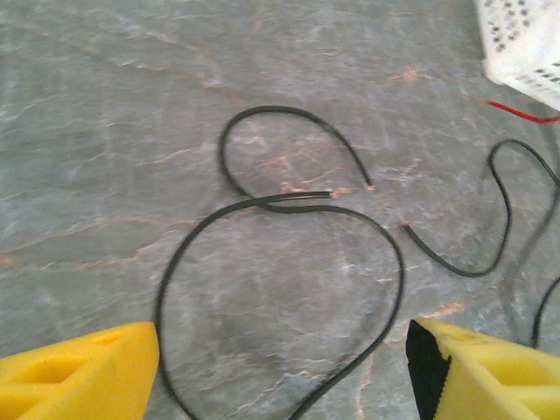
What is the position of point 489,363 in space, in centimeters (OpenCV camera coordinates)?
(4.3, 3.1, 6.9)

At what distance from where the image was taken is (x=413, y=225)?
0.704 ft

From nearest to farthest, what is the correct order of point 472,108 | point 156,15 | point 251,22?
point 156,15 → point 251,22 → point 472,108

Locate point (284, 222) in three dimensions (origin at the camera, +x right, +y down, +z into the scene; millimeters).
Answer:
(5, 6, 175)

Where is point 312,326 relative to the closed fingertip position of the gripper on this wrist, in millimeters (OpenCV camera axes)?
(17, 21, 72)

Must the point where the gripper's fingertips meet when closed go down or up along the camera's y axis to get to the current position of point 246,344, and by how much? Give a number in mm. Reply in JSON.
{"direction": "down", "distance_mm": 23}

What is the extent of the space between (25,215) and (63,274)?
0.026 metres

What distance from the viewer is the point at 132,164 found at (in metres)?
0.150

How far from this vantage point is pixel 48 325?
12.1 centimetres

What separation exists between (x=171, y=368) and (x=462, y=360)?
0.353 feet

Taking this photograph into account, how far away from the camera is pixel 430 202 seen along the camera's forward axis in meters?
0.228

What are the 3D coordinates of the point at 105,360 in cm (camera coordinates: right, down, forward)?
(-3.5, 3.1, 7.1)

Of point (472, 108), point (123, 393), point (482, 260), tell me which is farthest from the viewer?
point (472, 108)

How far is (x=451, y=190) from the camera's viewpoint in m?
0.241

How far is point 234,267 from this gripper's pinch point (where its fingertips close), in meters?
0.067

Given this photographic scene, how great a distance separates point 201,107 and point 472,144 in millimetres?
214

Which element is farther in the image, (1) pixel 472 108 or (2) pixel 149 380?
(1) pixel 472 108

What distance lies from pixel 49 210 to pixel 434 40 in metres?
0.308

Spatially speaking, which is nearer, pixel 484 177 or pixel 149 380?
pixel 149 380

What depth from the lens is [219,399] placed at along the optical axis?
138 mm

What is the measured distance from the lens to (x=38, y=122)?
0.455 ft

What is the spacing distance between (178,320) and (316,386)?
2.79 inches

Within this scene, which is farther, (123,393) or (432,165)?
(432,165)

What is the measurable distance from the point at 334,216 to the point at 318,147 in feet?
0.136

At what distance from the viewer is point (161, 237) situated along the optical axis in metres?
0.147

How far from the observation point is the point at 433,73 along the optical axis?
0.274 m

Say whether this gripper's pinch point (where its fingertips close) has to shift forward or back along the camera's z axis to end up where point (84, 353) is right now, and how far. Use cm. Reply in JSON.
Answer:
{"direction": "back", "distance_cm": 2.0}
